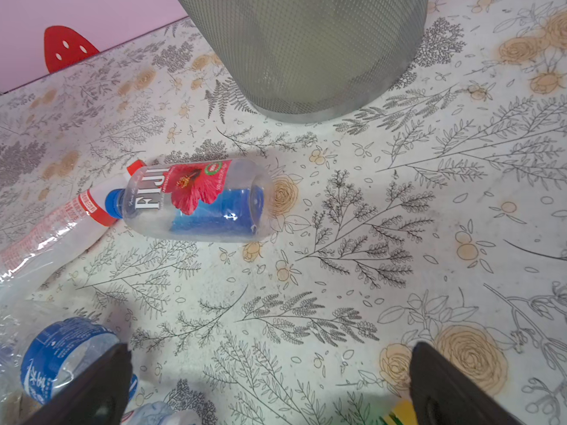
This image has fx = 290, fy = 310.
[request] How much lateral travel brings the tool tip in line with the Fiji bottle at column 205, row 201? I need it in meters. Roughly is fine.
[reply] 0.05m left, more or less.
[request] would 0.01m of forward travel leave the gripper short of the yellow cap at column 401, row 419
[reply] yes
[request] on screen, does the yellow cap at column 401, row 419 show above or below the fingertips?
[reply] The yellow cap at column 401, row 419 appears below the fingertips in the frame.
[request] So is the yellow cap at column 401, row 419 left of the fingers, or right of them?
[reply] Right, as far as I can tell.
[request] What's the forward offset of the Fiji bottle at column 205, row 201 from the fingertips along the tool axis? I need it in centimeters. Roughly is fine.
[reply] About 14cm, forward only.
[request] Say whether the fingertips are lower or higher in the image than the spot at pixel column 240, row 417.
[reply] The fingertips are higher in the image.
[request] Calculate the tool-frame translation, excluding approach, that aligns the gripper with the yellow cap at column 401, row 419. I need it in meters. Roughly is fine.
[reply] It's 0.07m right and 0.09m down.
